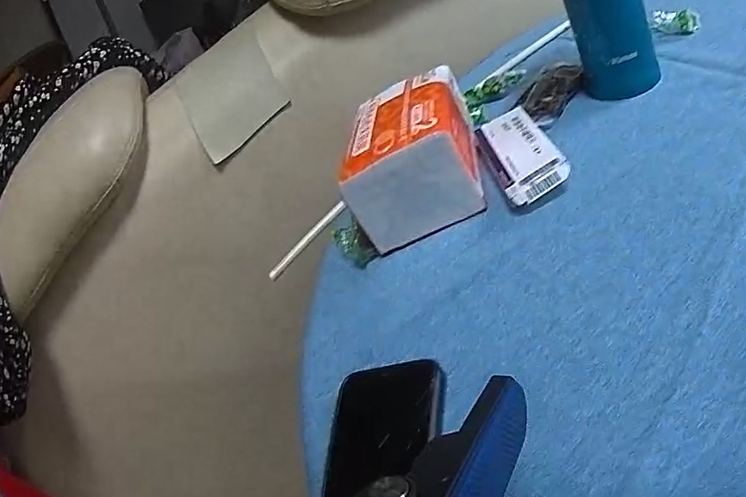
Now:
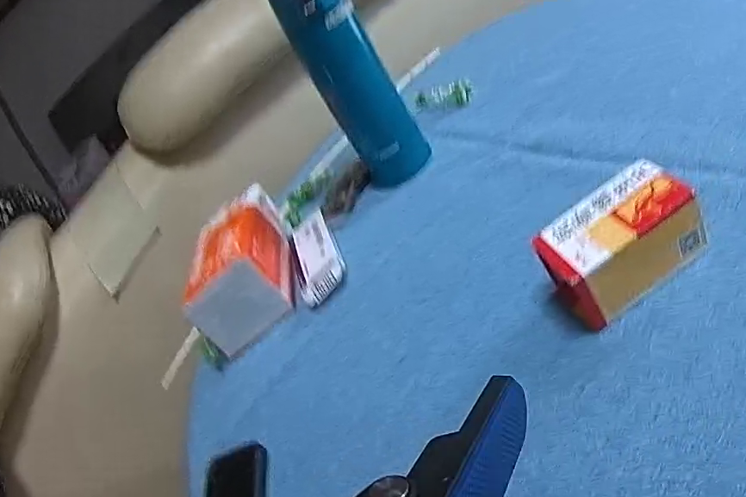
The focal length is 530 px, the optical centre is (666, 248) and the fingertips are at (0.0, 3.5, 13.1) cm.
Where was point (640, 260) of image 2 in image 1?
out of view
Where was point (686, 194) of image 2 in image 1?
out of view
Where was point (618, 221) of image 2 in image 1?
out of view
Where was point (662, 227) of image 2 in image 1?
out of view
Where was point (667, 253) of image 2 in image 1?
out of view
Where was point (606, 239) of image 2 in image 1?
out of view
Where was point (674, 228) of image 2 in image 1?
out of view
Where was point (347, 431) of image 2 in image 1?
[594, 361]
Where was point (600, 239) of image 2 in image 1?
out of view
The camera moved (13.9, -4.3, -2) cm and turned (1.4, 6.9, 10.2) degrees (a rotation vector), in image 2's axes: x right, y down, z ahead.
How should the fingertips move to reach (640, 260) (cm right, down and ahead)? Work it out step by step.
Match in image 1: out of view, so can't triangulate
Depth by eye: about 26.9 cm
Right of the camera = (x - centre x) * depth / focal length = (640 - 666) * 26.9 / 530 = -1.3 cm
Down from the camera = (y - centre y) * depth / focal length = (260 - 248) * 26.9 / 530 = 0.6 cm
Offset = (right, down, depth) - fingertips = (-1.3, 0.6, 26.9) - (0.0, 3.5, 13.1) = (-1.3, -2.9, 13.8) cm
If I closed now, would that point be between the fingertips? no
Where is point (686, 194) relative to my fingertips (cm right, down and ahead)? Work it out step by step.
Match in image 1: out of view, so can't triangulate
Depth by eye: about 27.1 cm
Right of the camera = (x - centre x) * depth / focal length = (686 - 666) * 27.1 / 530 = 1.0 cm
Down from the camera = (y - centre y) * depth / focal length = (194 - 248) * 27.1 / 530 = -2.8 cm
Offset = (right, down, depth) - fingertips = (1.0, -2.8, 27.1) - (0.0, 3.5, 13.1) = (1.0, -6.3, 14.0) cm
If I closed now, would that point be between the fingertips? no
